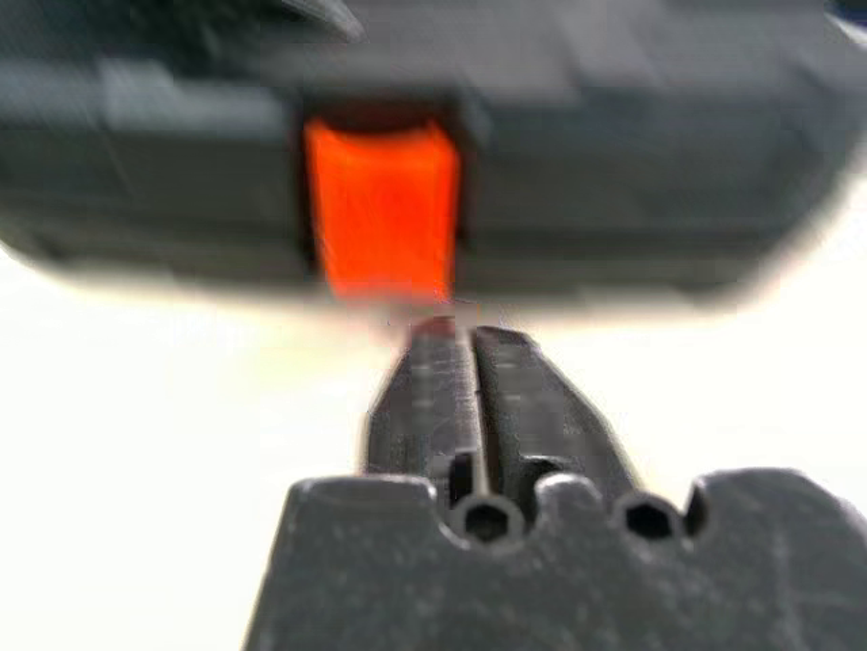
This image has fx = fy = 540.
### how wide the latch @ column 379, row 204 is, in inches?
1.2 inches

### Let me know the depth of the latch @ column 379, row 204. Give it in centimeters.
10.7 centimeters

